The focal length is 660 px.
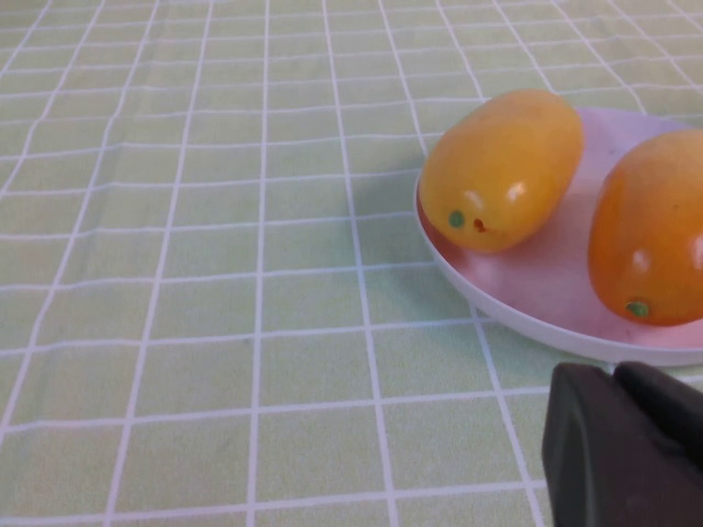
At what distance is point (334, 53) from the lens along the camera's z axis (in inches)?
19.43

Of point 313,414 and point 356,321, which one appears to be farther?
point 356,321

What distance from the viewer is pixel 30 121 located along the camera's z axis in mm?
426

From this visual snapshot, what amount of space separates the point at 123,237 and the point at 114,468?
13.5 cm

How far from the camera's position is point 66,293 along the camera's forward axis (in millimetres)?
308

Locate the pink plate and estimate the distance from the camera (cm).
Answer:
(549,298), 29.3 cm

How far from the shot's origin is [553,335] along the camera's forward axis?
0.25 m

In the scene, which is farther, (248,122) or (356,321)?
(248,122)

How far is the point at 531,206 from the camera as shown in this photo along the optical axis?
0.881ft

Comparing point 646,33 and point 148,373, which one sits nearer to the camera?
point 148,373

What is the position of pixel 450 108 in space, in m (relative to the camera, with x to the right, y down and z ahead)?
(0.067, -0.106, 0.430)

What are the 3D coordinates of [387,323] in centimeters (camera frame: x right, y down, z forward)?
(1.7, 2.2, 28.9)

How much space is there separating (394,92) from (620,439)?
389 millimetres

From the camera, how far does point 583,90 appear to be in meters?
0.44

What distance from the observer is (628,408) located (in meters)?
0.09

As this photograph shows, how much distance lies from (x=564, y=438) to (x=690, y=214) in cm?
16.8

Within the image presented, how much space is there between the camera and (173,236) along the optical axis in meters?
0.34

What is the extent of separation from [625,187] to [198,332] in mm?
186
